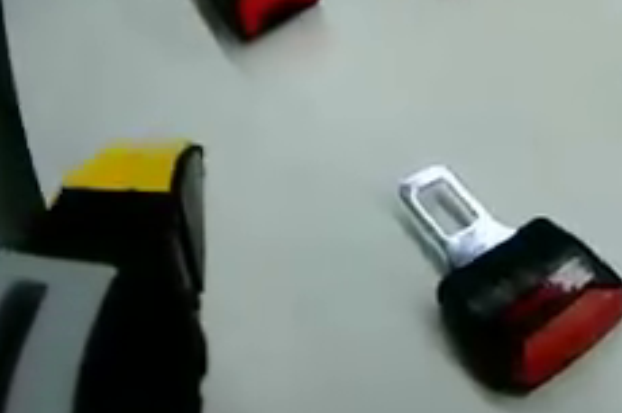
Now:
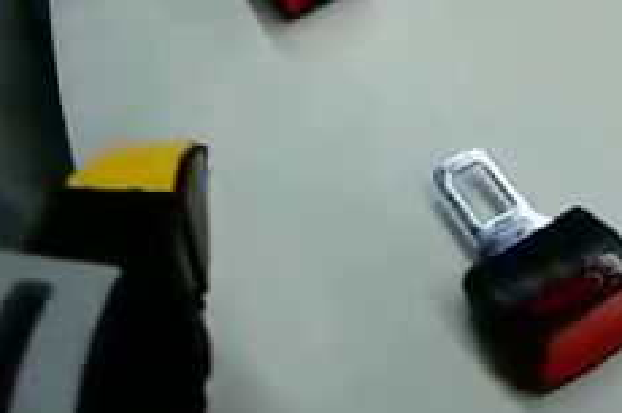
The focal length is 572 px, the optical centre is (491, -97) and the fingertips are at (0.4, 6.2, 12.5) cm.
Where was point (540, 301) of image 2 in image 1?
[513, 309]
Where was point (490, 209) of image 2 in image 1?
[455, 222]
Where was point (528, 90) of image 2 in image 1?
[484, 107]
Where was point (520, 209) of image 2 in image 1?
[484, 221]
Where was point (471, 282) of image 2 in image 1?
[445, 292]
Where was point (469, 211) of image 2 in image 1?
[435, 225]
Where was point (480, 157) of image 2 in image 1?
[442, 174]
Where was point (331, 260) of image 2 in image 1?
[305, 275]
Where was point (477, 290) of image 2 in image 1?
[451, 300]
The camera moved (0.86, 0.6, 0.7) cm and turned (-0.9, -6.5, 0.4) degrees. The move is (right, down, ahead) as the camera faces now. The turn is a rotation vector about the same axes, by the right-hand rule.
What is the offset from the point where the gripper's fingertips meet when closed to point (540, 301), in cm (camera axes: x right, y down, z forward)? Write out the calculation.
In image 1: (513, 309)
Lens distortion: too large to triangulate
Depth ≈ 12.7 cm
Right of the camera ≈ 1.3 cm
Down from the camera ≈ 10.8 cm
From the fingertips = (right, down, depth) - fingertips = (1.3, 10.8, 12.7) - (0.4, 6.2, 12.5) = (0.9, 4.6, 0.2) cm
Between the fingers? no
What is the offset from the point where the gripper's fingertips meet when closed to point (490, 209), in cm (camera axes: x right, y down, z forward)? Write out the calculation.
In image 1: (455, 222)
Lens distortion: too large to triangulate
Depth ≈ 17.8 cm
Right of the camera ≈ 0.0 cm
Down from the camera ≈ 10.6 cm
From the fingertips = (right, down, depth) - fingertips = (0.0, 10.6, 17.8) - (0.4, 6.2, 12.5) = (-0.4, 4.4, 5.3) cm
Between the fingers? no
